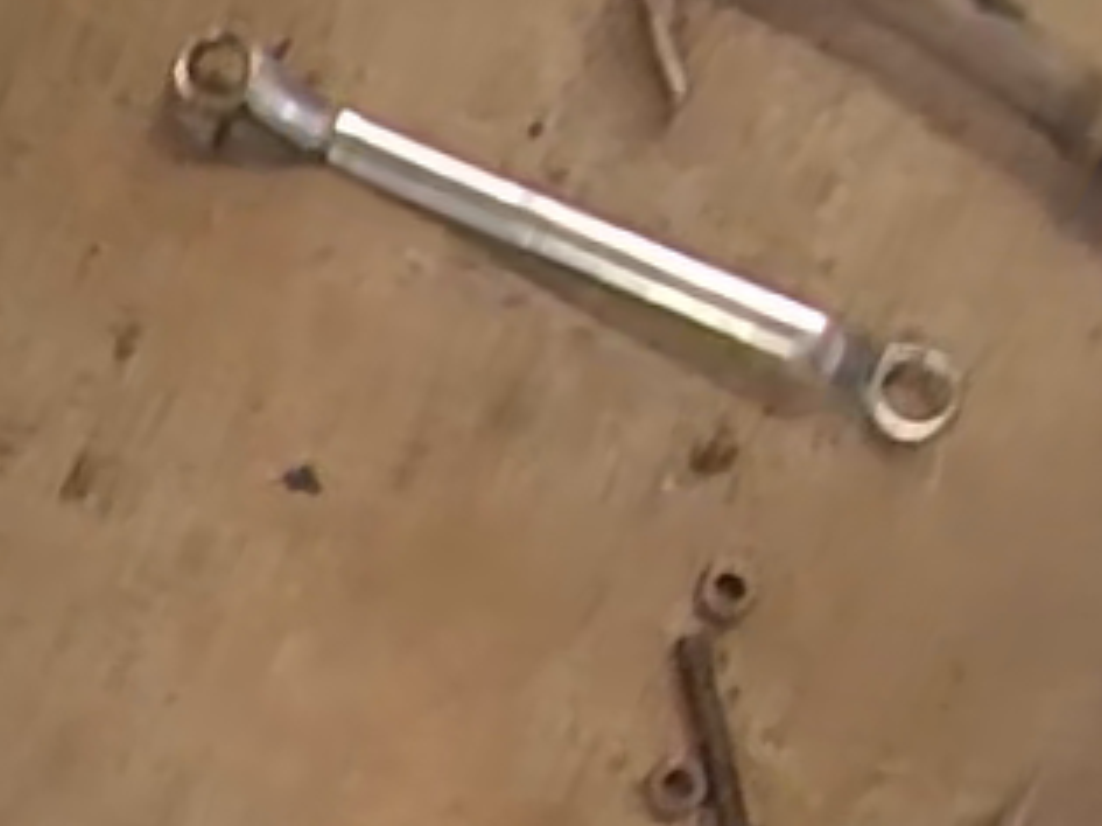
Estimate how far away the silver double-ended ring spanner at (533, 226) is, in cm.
61.7
